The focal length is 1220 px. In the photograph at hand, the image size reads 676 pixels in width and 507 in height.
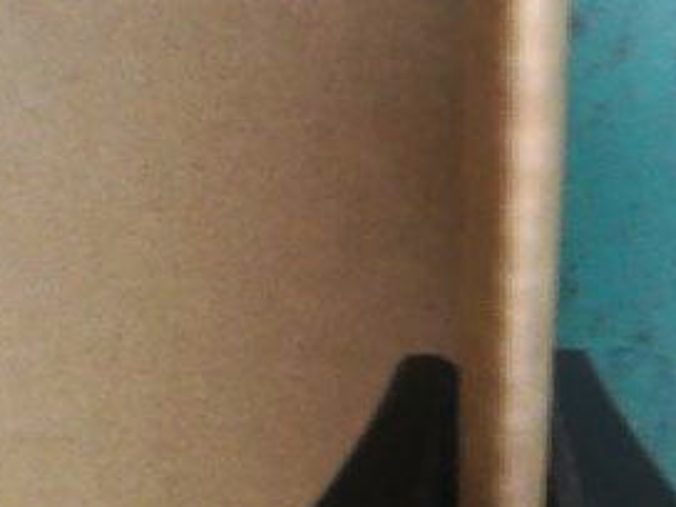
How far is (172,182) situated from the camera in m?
0.180

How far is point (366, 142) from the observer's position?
0.176 metres

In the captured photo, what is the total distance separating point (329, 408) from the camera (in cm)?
18.8

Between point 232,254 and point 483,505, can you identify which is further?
point 232,254

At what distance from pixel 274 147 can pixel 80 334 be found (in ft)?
0.130

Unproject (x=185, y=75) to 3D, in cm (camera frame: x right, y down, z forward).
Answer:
(-2.2, -2.5, 17.6)

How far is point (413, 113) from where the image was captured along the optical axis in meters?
0.175

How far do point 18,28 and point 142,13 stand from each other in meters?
0.017

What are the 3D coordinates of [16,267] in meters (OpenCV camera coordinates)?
(-0.046, 0.002, 0.185)

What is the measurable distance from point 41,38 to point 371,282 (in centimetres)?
5.8

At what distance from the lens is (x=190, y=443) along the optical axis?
0.191 meters

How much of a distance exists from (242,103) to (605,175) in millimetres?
53

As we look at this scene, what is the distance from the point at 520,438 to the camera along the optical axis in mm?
92

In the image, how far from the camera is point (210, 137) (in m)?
0.178

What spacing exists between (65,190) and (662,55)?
0.286 ft

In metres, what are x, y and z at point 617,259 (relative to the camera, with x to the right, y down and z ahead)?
(0.041, 0.001, 0.178)

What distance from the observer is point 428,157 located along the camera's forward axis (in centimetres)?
17.6

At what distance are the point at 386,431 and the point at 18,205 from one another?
0.316 ft

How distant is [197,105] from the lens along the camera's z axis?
177 millimetres

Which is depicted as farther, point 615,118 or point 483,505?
point 615,118
